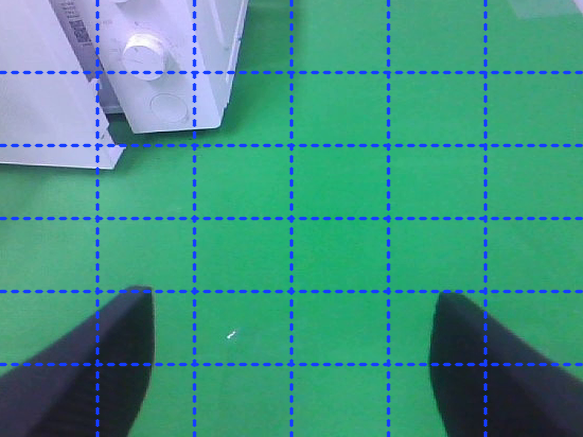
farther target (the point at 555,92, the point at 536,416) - The point at 555,92.
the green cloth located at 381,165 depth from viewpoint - 49.1 centimetres.
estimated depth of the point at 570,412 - 7.5 centimetres.
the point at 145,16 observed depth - 43.2 centimetres.
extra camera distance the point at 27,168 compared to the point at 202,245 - 9.0 centimetres.
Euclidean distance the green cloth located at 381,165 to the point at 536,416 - 42.4 centimetres.
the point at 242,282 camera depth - 42.7 centimetres.
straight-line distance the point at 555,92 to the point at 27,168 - 54.0 centimetres.
